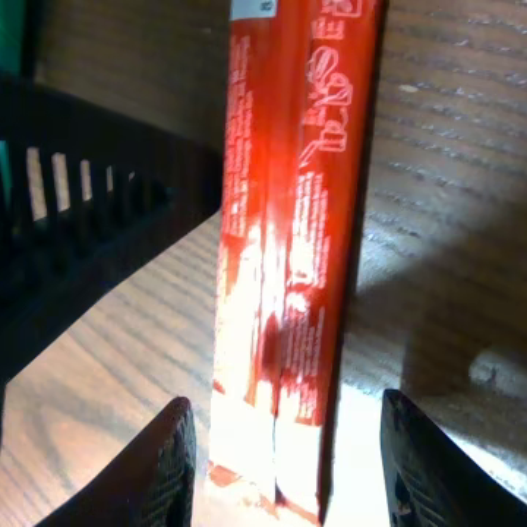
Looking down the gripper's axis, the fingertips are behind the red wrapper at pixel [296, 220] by 18 mm.
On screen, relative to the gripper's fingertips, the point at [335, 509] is lower.
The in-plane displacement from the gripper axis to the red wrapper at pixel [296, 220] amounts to 4 mm to the right and 39 mm up.
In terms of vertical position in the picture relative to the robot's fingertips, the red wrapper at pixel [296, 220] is further up.
